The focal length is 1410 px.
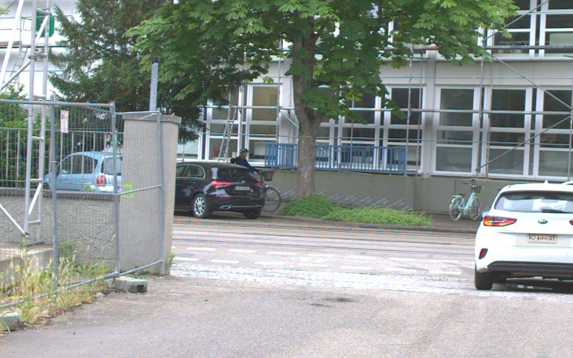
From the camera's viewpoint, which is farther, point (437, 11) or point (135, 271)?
point (437, 11)

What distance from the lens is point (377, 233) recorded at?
30.5 metres

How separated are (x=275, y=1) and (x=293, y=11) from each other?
2.43 meters

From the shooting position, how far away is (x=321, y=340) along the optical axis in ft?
39.4

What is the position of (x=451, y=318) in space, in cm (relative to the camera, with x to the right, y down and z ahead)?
(163, 138, 1398)

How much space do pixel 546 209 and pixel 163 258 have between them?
493 cm

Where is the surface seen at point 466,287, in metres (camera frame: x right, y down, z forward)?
(2.43, 1.46, 19.00)

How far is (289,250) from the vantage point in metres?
24.8

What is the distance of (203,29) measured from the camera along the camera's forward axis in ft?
124

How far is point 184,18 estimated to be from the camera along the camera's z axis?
123 ft

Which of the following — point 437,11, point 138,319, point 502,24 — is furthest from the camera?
point 502,24

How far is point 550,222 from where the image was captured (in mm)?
17905

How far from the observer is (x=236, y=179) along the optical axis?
117 ft

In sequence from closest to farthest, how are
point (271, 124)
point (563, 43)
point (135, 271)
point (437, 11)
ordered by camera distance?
point (135, 271) → point (437, 11) → point (563, 43) → point (271, 124)

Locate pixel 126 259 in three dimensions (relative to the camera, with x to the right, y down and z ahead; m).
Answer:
(-1.95, 0.97, 17.13)

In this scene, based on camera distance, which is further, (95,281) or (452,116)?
(452,116)

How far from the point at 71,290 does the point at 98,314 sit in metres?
0.44

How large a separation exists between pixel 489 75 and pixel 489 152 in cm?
245

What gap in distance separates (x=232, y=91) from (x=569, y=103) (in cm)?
1502

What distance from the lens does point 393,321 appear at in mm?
13493

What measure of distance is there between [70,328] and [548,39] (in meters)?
34.4

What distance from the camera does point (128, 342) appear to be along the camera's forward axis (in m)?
11.4

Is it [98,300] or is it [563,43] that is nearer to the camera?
[98,300]
